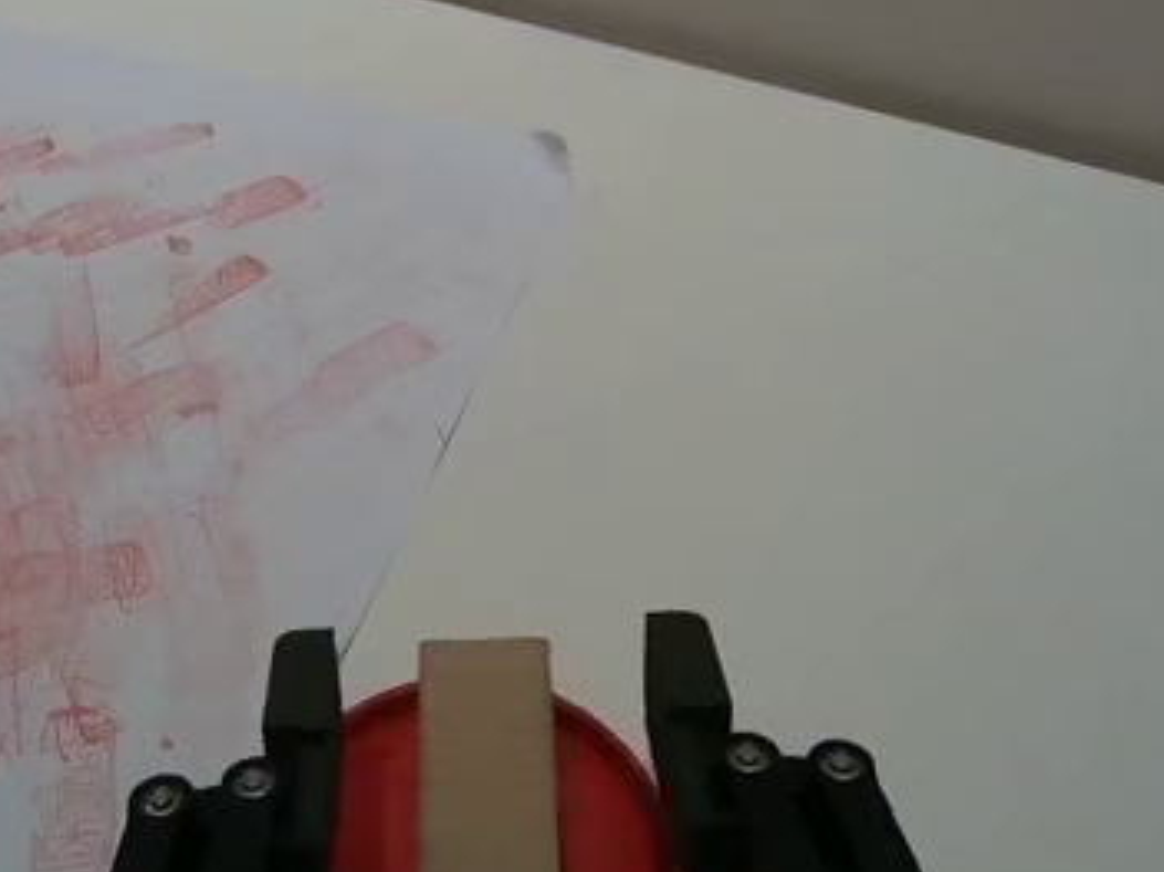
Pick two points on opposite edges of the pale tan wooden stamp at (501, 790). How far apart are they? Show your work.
Physical size: about 1.6 cm
Edge pixels: (422, 790), (555, 790)
Apparent size = 555 - 422 = 133 px
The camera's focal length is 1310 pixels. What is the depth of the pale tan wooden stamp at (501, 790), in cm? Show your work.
Depth = focal length * physical size / apparent size = 1310 * 1.6 / 133 = 15.8 cm
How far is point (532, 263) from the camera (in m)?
0.282
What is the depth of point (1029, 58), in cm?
29.6
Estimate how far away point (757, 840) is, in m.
0.138
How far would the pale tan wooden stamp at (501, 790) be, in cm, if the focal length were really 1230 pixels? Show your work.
Depth = focal length * physical size / apparent size = 1230 * 1.6 / 133 = 14.8 cm
